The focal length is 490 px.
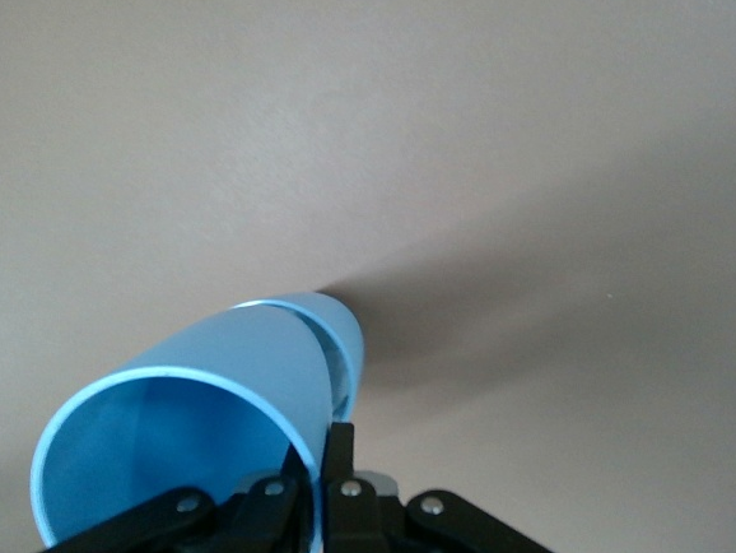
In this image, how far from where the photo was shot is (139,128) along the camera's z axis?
320 millimetres

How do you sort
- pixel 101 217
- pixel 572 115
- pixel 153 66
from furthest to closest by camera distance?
pixel 101 217 → pixel 153 66 → pixel 572 115

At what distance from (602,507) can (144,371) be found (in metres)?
0.322

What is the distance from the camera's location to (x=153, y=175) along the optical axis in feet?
1.065

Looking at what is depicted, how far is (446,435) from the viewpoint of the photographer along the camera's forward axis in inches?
13.06

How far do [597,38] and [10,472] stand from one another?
512mm

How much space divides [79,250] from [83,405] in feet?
0.800

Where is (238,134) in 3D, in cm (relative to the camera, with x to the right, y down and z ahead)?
(-8.3, -9.1, 31.3)

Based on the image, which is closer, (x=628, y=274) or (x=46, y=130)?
(x=628, y=274)

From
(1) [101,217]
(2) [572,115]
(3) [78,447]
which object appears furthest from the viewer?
(1) [101,217]

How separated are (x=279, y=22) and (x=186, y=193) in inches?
4.84

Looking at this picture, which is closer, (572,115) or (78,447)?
(78,447)

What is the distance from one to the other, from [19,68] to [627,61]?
0.384 metres

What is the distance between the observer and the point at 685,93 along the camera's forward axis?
280mm

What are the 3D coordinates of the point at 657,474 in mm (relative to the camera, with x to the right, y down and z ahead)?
(188, 128, 320)

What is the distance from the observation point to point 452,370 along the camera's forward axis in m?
0.324

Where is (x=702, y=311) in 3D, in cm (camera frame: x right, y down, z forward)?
(20.2, 2.1, 29.9)

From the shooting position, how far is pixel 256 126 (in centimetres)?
31.1

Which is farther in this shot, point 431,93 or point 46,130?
point 46,130

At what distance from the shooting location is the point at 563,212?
0.299 meters

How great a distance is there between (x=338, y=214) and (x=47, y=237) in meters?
0.209

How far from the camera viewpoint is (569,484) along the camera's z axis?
32.8 cm

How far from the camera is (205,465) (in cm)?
19.2
